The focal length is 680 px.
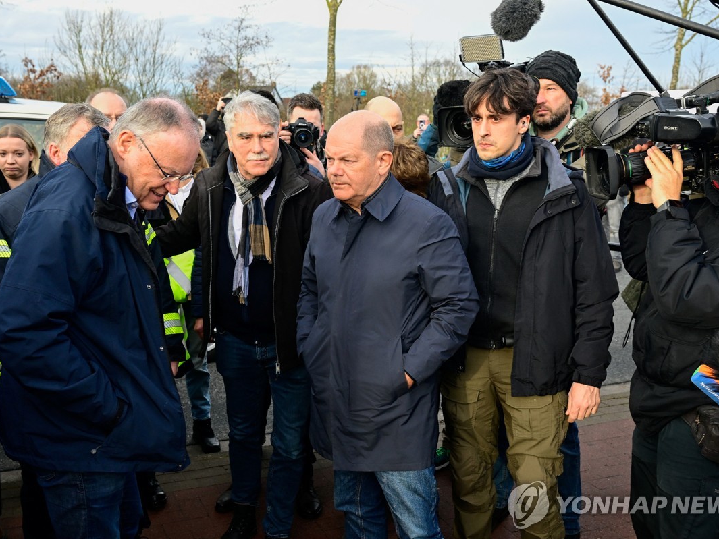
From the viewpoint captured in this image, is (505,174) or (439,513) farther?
(439,513)

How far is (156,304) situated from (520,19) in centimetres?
285

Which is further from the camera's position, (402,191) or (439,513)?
(439,513)

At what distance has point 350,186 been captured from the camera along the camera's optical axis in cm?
283

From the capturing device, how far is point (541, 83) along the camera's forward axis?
3955 mm

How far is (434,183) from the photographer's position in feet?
10.6

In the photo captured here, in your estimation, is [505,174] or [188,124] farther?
[505,174]

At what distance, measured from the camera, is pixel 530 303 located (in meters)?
2.86

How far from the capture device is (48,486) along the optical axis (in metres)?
2.32

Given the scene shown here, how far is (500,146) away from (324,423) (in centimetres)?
142

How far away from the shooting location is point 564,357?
2.91 meters

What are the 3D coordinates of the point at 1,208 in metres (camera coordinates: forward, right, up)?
(2.86, -1.52, 0.26)

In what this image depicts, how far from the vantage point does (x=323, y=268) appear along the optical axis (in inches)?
115

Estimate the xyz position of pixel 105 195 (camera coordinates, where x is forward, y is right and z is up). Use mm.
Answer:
(2261, -851, 249)

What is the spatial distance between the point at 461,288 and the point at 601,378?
2.33 ft

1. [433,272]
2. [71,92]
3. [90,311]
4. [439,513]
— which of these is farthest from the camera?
[71,92]

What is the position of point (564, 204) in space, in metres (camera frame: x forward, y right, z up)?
(2.82, 0.85, 0.27)

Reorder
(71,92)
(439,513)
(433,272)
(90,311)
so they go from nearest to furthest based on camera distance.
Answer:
1. (90,311)
2. (433,272)
3. (439,513)
4. (71,92)

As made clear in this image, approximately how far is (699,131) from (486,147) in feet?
2.76

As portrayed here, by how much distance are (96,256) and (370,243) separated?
1.09 m

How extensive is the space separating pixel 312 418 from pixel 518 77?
177cm

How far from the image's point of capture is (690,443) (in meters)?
2.57

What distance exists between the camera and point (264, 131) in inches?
131
